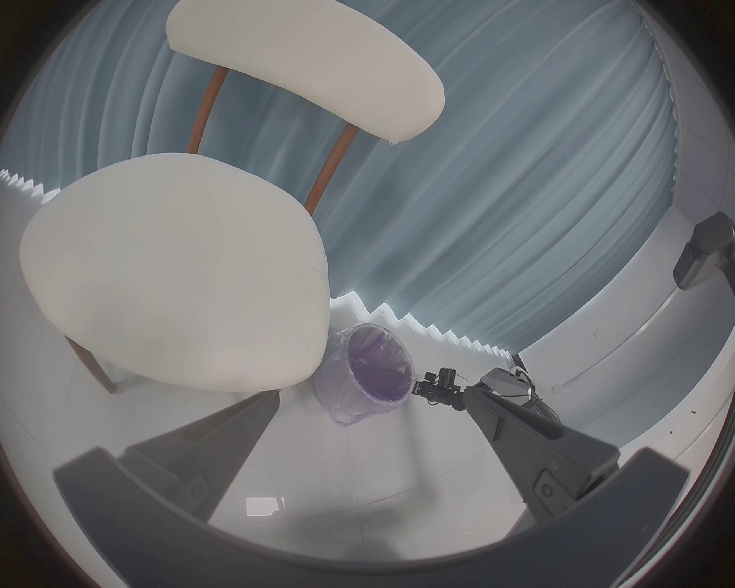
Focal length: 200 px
(1) Roughly how far is the spot at x=376, y=320 from the spot at x=366, y=308 in the actual scene, in cm? Just the number.
Solution: 8.8
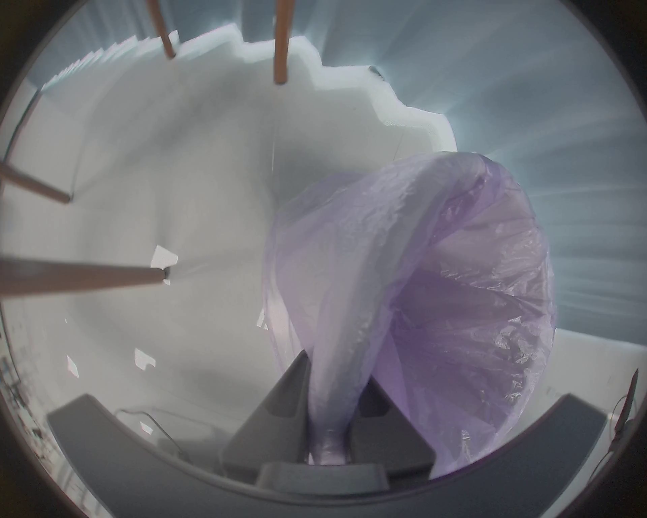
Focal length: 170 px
(2) Roughly how far is the spot at x=279, y=100 from the spot at x=268, y=173 in the actual scene, in cm? Just the number.
Solution: 16.4
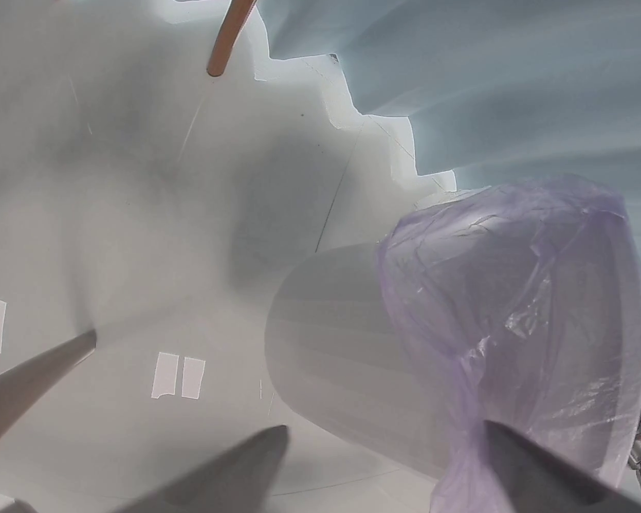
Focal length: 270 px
(3) Roughly how far is the spot at x=528, y=92 from the spot at x=204, y=152 in the actual scene, in cm? Just the number.
Solution: 53.1
